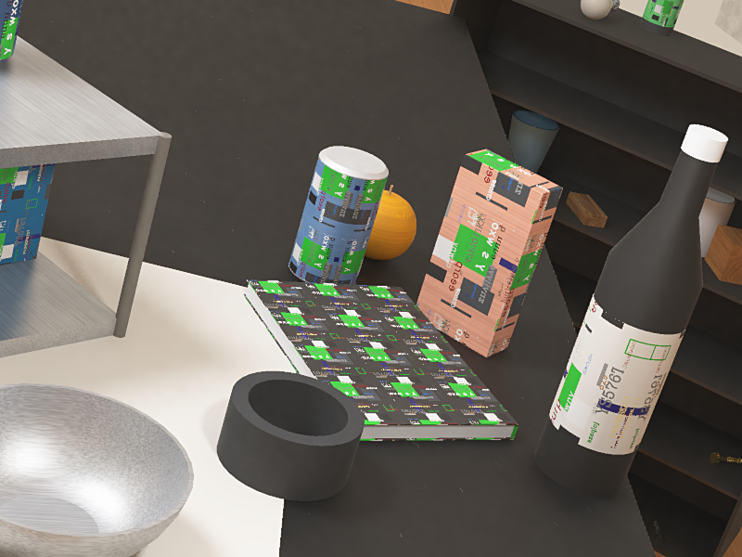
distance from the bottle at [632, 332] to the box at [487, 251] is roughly 0.24 m
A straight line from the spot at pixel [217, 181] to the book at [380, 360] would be 0.38 m long.
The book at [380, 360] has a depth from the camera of 1.32 m.
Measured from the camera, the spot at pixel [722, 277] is 2.46 m away.
